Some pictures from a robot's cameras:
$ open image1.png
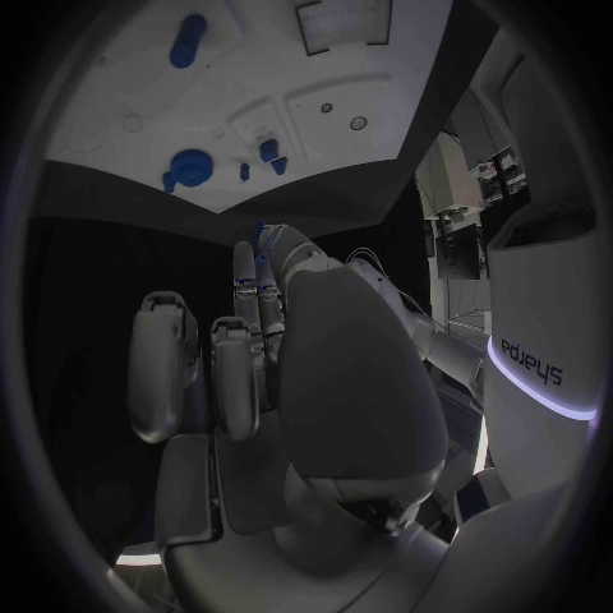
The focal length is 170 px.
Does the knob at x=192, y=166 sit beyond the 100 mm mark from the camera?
Yes
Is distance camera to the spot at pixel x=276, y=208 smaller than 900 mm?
Yes
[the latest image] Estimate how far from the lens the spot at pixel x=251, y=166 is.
228 mm
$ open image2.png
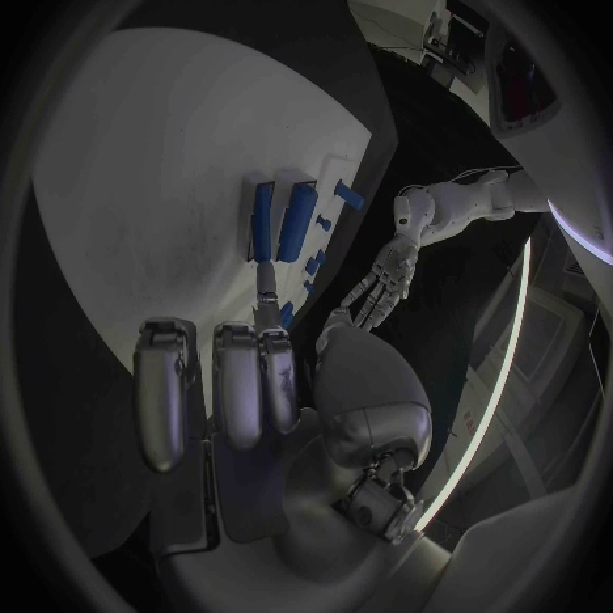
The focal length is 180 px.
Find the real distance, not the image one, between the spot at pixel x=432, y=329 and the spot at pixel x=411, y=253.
775 mm
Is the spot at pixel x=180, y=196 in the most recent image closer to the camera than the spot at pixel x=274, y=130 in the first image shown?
Yes
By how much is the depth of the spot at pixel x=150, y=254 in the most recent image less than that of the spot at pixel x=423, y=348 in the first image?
424 mm
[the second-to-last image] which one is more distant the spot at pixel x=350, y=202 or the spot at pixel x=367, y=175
The spot at pixel x=350, y=202
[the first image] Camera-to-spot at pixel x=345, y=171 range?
289 mm
